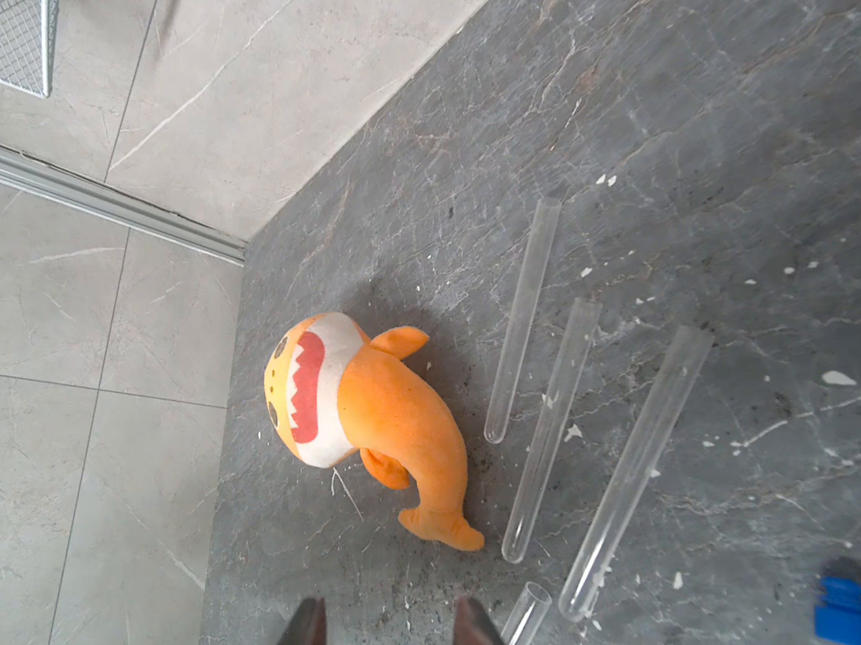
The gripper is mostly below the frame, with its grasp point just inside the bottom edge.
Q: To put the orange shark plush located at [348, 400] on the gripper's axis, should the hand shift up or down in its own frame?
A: For pointing at the orange shark plush located at [348, 400], the required vertical shift in the tool frame is down.
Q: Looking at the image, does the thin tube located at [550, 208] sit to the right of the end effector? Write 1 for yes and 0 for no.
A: 1
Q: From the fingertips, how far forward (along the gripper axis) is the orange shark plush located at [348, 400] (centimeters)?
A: 20.9 cm more.
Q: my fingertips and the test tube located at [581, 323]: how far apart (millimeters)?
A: Around 210 mm to the test tube located at [581, 323].
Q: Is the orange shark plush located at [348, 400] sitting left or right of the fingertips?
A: For the orange shark plush located at [348, 400], it's left.
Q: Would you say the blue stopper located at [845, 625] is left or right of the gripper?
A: right
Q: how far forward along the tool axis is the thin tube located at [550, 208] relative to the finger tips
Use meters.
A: The thin tube located at [550, 208]: 0.238 m.
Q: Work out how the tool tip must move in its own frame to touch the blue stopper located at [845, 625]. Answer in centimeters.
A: Using the gripper's own axes, the move from the fingertips to the blue stopper located at [845, 625] is 15.7 cm right, 5.7 cm down and 3.9 cm forward.
